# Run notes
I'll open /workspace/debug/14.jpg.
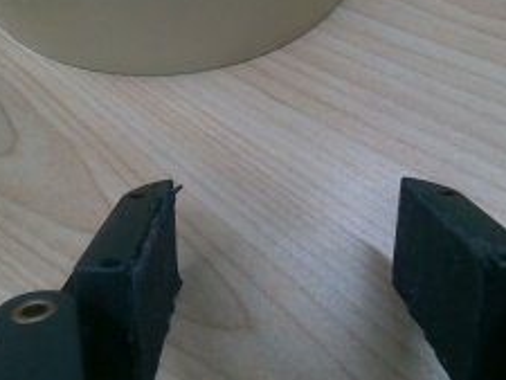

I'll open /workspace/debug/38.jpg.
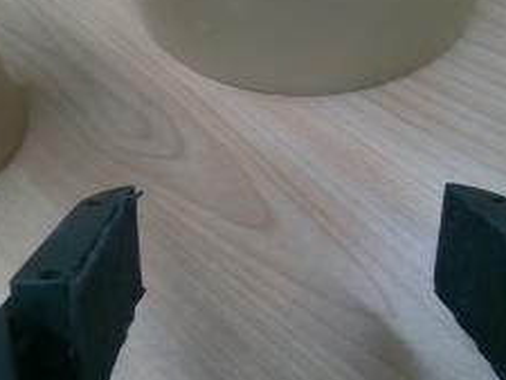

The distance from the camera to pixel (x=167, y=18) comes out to 155 mm.
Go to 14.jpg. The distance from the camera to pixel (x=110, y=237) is 71 mm.
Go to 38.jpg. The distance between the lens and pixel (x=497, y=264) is 79 mm.
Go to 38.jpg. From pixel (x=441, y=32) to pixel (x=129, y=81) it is 104 mm.
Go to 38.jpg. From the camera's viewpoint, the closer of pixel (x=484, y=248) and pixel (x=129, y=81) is pixel (x=484, y=248).
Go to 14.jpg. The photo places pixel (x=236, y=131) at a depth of 130 mm.
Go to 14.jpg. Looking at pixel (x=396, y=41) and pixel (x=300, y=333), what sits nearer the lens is pixel (x=300, y=333).
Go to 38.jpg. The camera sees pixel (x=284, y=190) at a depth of 142 mm.
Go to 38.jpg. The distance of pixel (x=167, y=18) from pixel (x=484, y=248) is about 117 mm.
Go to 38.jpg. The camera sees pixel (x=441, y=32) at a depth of 155 mm.
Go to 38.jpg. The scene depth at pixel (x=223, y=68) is 157 mm.
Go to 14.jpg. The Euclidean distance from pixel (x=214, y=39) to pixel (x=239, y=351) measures 80 mm.
